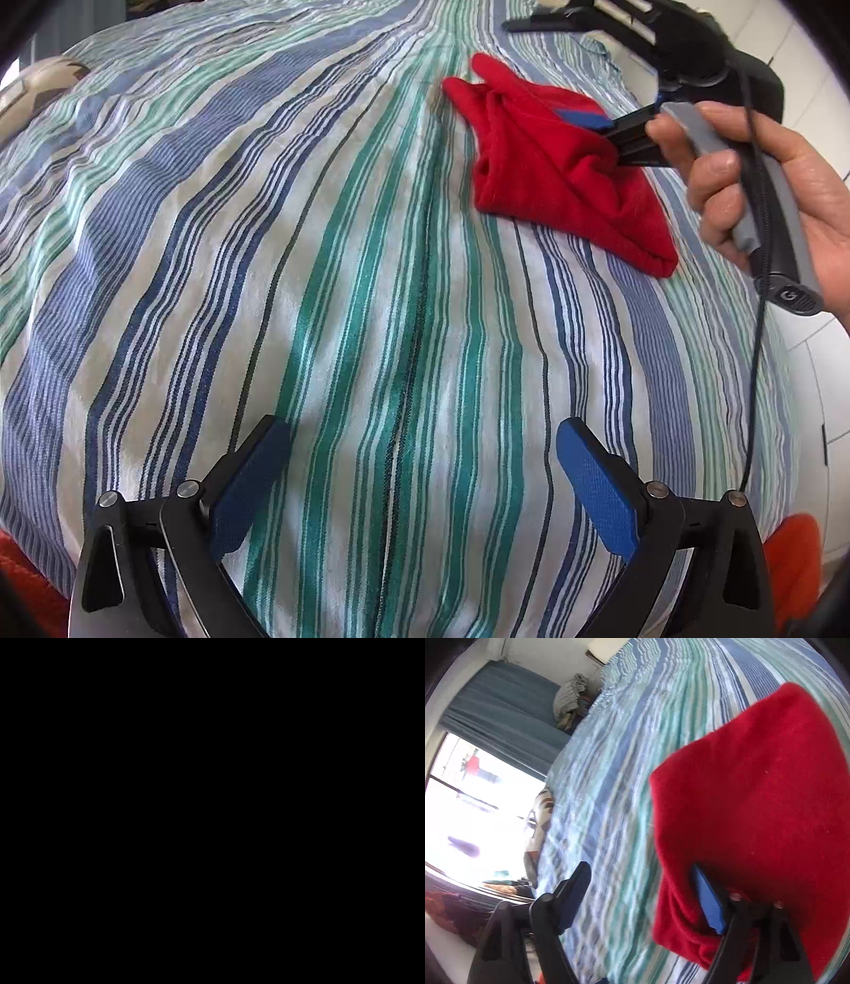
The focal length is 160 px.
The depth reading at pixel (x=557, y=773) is 81 centimetres.
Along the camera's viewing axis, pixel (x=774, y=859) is 9 centimetres out.
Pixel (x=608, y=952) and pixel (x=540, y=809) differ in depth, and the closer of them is pixel (x=608, y=952).
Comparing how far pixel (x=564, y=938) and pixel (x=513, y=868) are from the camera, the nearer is pixel (x=564, y=938).
